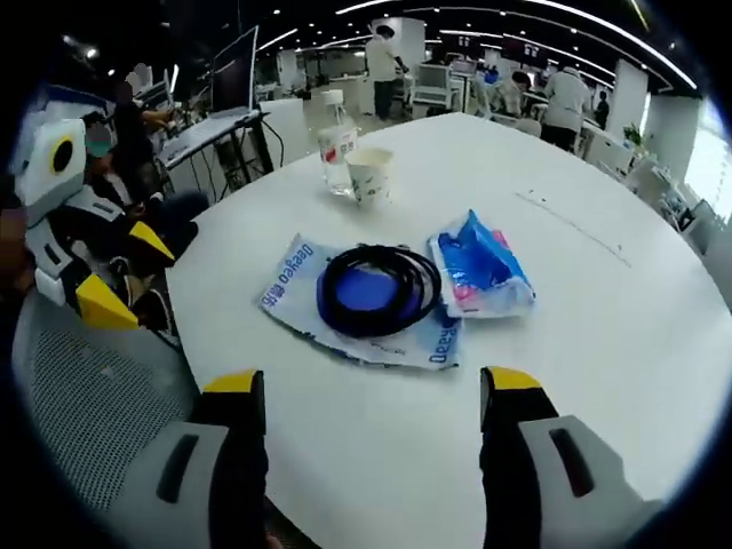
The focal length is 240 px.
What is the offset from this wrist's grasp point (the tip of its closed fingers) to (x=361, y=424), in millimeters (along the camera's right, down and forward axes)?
(-17, 67, 36)

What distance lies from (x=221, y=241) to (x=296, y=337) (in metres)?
0.23

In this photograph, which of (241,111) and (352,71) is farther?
(352,71)

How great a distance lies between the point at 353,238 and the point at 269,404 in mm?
219

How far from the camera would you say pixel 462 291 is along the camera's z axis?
0.21 metres

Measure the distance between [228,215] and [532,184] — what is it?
1.992 feet

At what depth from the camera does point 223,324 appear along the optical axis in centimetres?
23.4

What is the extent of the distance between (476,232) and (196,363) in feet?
1.12

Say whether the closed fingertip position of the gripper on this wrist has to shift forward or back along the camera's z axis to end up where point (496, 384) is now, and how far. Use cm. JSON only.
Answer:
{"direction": "back", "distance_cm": 4.3}

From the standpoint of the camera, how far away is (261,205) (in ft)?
1.29

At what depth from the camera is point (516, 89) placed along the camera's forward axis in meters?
1.47

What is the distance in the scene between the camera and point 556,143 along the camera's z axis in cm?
158.2

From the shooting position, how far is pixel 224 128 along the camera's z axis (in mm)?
408

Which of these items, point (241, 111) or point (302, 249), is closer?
point (302, 249)

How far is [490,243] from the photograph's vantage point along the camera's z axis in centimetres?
22.0

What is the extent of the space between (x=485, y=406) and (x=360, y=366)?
0.432 ft

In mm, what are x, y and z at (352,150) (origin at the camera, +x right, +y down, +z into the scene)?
(-24, -173, 321)

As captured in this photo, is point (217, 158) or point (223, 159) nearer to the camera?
point (217, 158)

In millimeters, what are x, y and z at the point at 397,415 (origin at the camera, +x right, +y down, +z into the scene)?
(22, 116, 167)

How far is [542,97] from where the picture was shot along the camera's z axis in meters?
1.81

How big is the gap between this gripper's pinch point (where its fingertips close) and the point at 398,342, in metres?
0.08

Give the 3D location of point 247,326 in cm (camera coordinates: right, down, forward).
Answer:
(-13.0, 6.1, 23.1)

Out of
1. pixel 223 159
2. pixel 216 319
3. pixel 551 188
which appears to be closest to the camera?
pixel 216 319

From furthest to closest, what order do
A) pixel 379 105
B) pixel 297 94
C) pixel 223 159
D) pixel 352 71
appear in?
pixel 297 94
pixel 352 71
pixel 379 105
pixel 223 159

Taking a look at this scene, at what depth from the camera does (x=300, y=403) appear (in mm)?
178

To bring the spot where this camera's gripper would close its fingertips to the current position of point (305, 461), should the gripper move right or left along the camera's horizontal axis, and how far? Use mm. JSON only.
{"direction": "left", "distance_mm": 62}

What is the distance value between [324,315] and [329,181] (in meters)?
0.24
